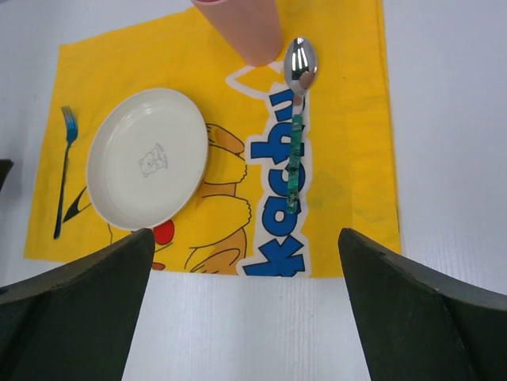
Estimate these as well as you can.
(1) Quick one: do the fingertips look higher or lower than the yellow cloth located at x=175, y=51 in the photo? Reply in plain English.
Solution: In the photo, the fingertips appear lower than the yellow cloth located at x=175, y=51.
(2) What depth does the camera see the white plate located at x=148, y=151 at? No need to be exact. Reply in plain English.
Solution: It's roughly 44 cm from the lens.
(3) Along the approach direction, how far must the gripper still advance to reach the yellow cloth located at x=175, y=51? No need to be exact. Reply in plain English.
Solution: It's 38 cm.
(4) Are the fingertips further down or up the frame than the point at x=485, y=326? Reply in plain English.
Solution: The fingertips are further up in the frame.
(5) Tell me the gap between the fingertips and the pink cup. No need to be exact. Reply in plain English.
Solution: Roughly 27 cm.
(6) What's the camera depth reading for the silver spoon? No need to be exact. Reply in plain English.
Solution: That's 37 cm.
